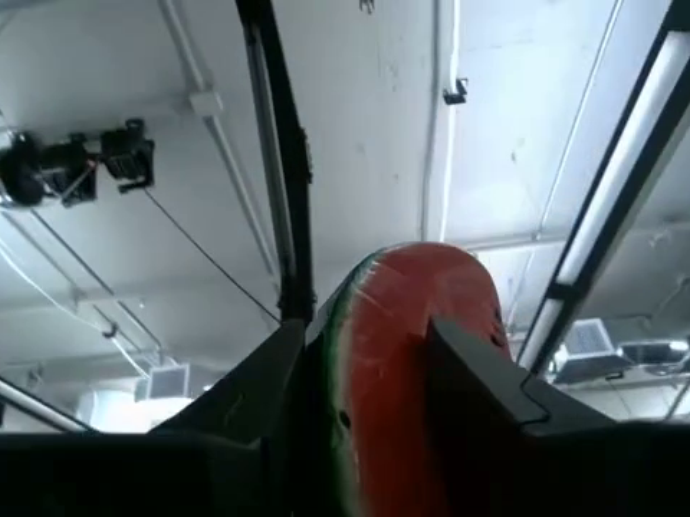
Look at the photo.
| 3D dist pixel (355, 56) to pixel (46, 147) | 1.64m |
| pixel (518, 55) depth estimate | 2.09m |
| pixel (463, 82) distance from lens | 2.16m |
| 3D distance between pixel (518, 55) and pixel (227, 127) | 1.39m |
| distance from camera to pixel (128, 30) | 1.96m |
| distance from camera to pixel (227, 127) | 2.34m |
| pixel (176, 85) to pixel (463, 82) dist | 1.34m |
